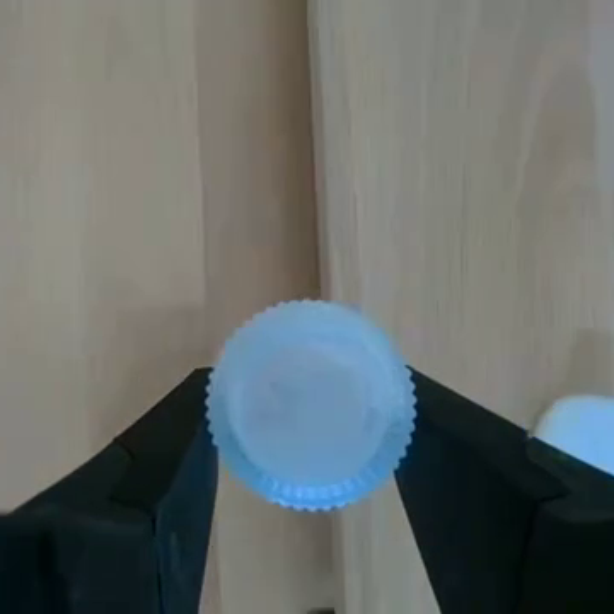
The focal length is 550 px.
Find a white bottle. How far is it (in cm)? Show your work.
Location: (307, 405)
Edges: (251, 317), (368, 492)
Size in pixels = √((368 - 251)² + (492 - 317)²) = 211 px
True size ≈ 3.2 cm
Distance from the camera = focal length × true size / size in pixels = 550 × 3.2 / 211 = 8.3 cm
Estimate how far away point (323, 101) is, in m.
0.190
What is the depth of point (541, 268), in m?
0.195
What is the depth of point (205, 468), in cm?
8.6
